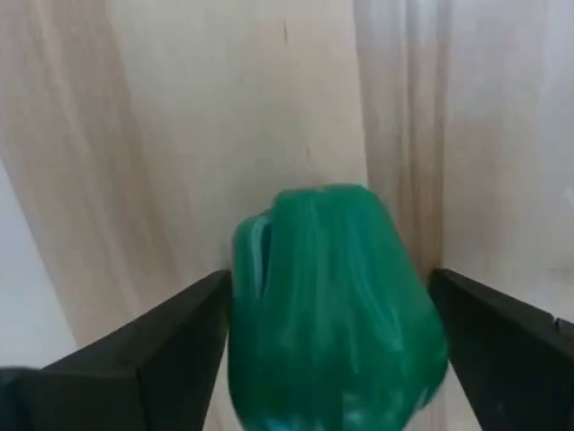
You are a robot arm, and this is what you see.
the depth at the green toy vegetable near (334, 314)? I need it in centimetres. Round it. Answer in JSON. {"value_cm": 8}
